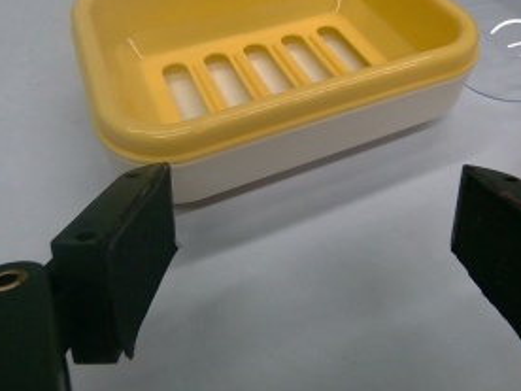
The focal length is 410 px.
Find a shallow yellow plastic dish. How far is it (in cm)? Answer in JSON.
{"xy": [268, 57], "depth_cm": 17.6}
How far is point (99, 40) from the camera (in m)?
0.138
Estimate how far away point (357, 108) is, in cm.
12.4
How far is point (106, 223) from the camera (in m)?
0.068
